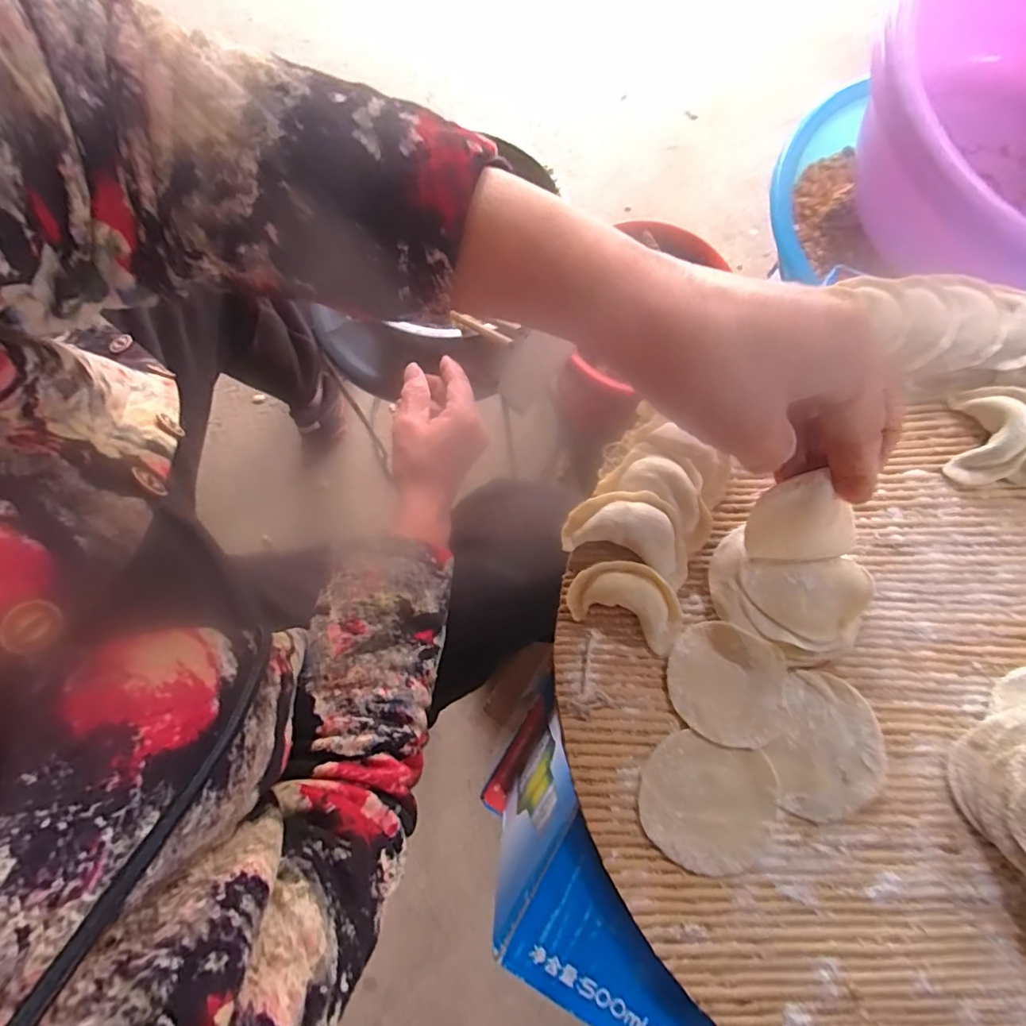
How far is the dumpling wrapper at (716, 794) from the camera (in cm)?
24.6
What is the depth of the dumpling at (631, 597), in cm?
26.0
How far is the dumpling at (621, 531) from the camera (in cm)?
26.8
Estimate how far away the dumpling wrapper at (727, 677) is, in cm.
25.5
